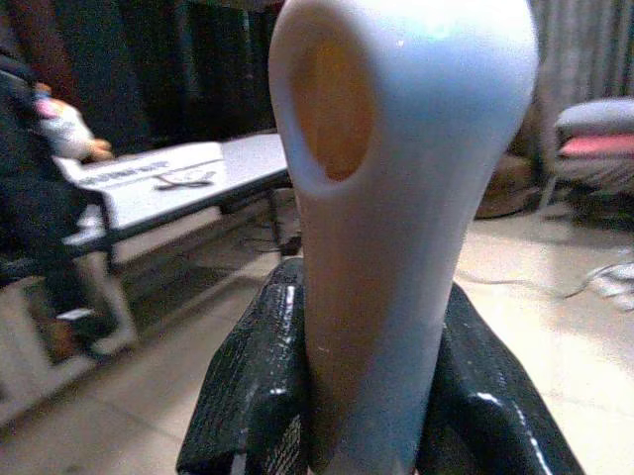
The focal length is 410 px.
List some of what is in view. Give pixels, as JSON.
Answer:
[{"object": "broom handle", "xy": [396, 198]}]

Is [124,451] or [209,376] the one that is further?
[124,451]

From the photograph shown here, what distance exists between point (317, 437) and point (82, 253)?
1.844 feet

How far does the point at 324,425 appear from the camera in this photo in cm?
6.4

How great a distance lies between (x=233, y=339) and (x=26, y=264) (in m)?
0.482

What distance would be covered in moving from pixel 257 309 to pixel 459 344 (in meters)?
0.033

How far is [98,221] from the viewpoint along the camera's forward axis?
558mm

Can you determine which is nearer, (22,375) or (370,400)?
(370,400)

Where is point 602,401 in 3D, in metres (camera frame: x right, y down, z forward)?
(0.628, 0.367, 0.895)

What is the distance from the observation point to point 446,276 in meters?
0.055

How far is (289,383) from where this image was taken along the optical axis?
0.057 metres

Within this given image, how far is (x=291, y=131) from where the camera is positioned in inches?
2.42

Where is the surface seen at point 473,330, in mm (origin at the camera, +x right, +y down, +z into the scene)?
(24, 15, 63)

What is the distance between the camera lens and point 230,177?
32.97 inches

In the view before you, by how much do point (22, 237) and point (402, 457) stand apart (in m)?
0.485

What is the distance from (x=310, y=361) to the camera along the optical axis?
6.3 centimetres

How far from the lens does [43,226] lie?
0.428m
